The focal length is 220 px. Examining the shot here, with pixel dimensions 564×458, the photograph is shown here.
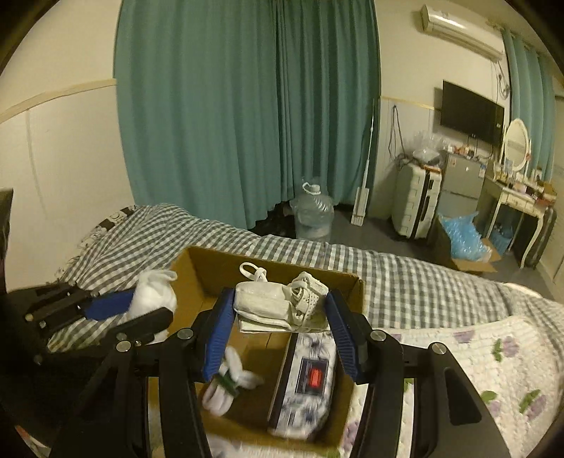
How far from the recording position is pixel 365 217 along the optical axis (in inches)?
79.48

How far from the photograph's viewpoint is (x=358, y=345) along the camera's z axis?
7.3cm

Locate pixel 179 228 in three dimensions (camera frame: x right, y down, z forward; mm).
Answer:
(-268, -20, 531)

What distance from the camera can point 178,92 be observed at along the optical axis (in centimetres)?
75.1

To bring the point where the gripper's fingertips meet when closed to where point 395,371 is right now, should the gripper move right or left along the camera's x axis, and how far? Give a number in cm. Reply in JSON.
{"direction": "right", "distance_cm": 3.8}

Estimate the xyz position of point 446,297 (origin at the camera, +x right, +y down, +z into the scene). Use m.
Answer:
(0.299, 0.110, 0.298)

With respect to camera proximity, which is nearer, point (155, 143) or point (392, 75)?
point (155, 143)

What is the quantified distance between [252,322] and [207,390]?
180mm

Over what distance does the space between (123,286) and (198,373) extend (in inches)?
15.20

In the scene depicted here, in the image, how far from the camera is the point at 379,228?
185.0 cm

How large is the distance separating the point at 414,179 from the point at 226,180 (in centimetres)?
132.6

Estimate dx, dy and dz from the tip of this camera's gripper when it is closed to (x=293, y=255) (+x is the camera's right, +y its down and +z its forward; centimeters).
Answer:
(2.3, 0.1, 29.9)

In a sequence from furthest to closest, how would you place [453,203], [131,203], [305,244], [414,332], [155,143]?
1. [453,203]
2. [155,143]
3. [131,203]
4. [305,244]
5. [414,332]

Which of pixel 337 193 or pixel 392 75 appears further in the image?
pixel 337 193

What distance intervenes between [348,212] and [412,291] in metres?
1.872

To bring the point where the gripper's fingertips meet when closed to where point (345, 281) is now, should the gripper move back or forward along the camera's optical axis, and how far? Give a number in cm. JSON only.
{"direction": "forward", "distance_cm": 10.7}

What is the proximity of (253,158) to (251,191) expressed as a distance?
0.842 feet

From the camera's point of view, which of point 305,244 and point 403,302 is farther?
point 305,244

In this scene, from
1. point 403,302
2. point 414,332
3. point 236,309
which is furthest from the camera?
point 403,302

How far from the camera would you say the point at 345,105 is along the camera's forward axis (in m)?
1.654

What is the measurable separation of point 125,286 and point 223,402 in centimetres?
28.8

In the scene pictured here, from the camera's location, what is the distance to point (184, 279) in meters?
0.261

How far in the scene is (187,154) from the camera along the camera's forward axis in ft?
3.058

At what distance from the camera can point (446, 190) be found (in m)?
1.292

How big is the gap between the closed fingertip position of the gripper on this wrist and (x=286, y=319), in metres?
0.015

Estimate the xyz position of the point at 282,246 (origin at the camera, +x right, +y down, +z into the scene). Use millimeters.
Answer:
(2, 20, 455)

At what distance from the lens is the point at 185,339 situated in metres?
0.072
